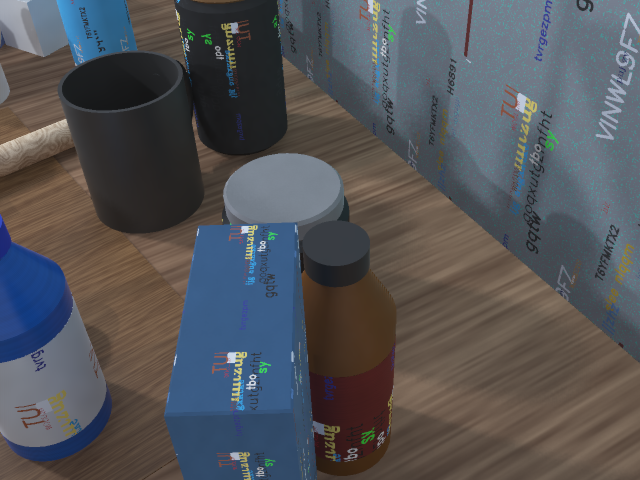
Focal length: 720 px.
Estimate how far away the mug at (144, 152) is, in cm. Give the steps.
Actual span ≈ 13.8 cm
Opposite edges: (113, 53), (168, 227)
Apparent span = √((168 - 113)² + (227 - 53)²) = 182 px
Distance = focal length × actual span / apparent span = 720 × 13.8 / 182 = 54.6 cm
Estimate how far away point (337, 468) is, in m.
0.391
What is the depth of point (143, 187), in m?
0.525
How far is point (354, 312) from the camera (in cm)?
32.2
